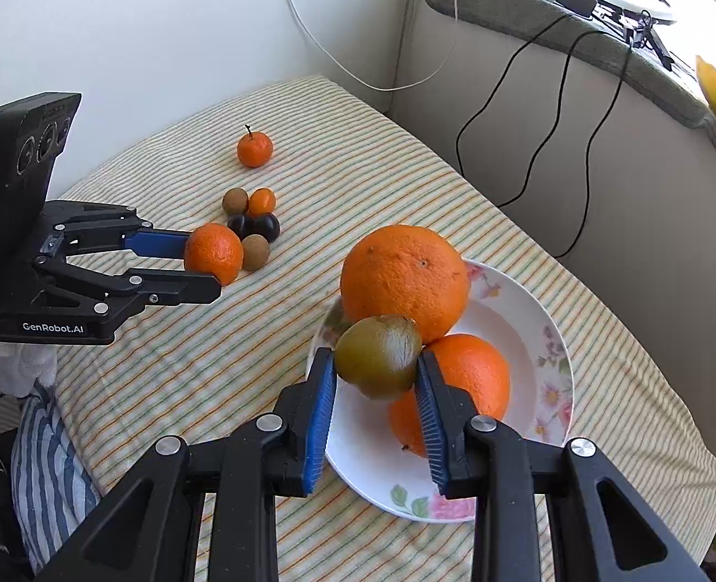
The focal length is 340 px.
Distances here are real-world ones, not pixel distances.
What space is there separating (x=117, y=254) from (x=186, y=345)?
0.123 metres

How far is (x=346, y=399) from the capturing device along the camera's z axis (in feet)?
0.644

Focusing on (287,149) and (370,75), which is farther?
(370,75)

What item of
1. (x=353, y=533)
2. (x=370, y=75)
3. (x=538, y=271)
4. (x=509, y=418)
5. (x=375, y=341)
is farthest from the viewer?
(x=370, y=75)

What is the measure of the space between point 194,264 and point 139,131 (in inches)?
12.59

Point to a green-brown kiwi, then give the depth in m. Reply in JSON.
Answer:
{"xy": [377, 350], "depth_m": 0.112}

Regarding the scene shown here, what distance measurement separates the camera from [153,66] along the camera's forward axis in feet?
0.914

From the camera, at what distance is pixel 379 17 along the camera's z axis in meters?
0.405

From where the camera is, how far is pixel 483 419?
0.252 ft

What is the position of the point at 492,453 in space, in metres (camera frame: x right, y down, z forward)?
(0.029, 0.037, 0.065)

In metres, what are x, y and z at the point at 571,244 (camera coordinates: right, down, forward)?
(0.319, -0.067, 0.428)

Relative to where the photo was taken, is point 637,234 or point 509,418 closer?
point 509,418

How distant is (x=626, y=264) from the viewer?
356 mm

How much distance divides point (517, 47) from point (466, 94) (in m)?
0.117

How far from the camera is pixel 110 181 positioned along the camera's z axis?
0.987ft

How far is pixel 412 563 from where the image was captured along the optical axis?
0.519 ft

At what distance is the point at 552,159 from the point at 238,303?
0.409 m

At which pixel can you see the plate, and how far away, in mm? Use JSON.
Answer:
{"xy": [539, 322], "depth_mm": 219}

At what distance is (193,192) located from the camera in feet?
0.968
